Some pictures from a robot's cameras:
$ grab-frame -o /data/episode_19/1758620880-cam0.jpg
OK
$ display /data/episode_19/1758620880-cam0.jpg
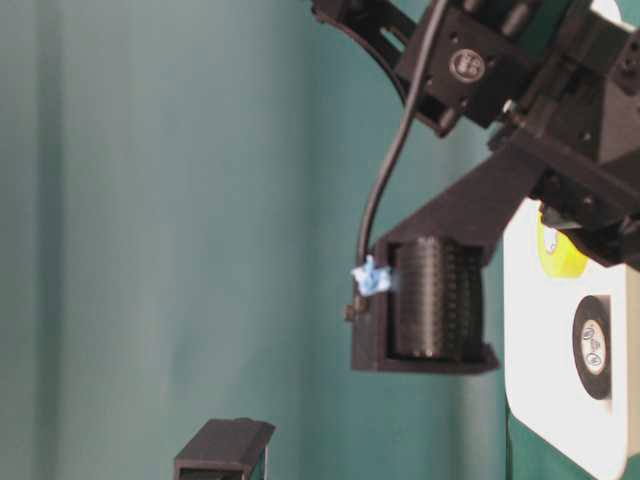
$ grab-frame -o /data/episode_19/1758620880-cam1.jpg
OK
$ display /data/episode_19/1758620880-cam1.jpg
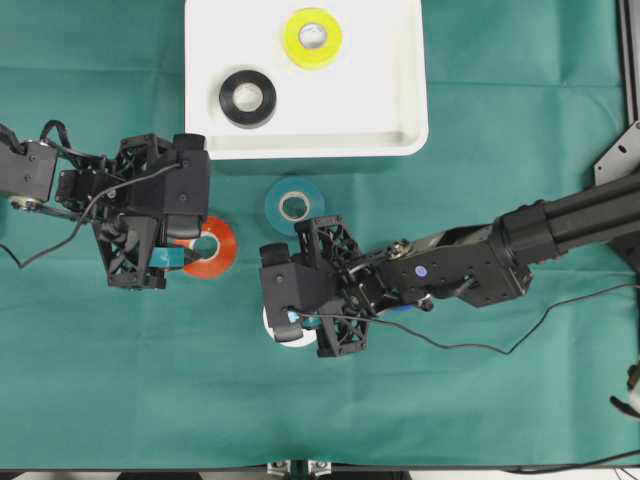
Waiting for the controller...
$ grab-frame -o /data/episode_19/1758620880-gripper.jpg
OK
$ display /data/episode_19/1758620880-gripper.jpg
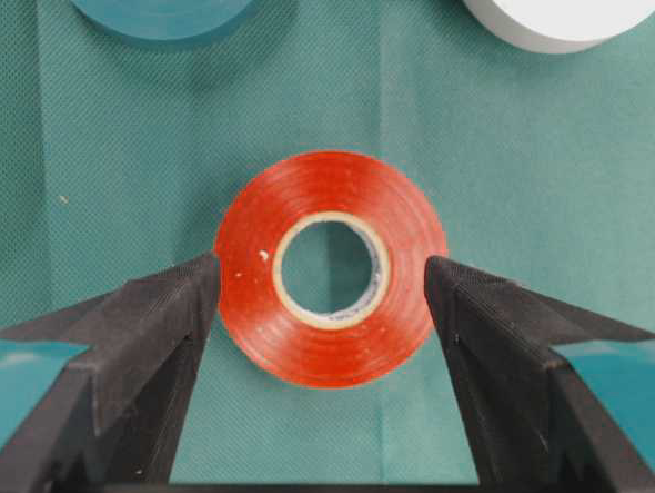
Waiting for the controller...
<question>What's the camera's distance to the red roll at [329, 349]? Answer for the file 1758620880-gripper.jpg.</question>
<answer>22.2cm</answer>
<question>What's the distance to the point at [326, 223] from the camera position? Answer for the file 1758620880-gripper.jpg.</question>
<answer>23.8cm</answer>
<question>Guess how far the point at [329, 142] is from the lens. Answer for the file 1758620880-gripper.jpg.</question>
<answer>23.8cm</answer>
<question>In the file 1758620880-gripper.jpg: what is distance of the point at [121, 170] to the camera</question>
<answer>23.0cm</answer>
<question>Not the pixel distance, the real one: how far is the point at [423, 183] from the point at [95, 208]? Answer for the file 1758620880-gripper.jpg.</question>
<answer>11.0cm</answer>
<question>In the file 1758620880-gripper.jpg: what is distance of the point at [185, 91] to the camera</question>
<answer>23.2cm</answer>
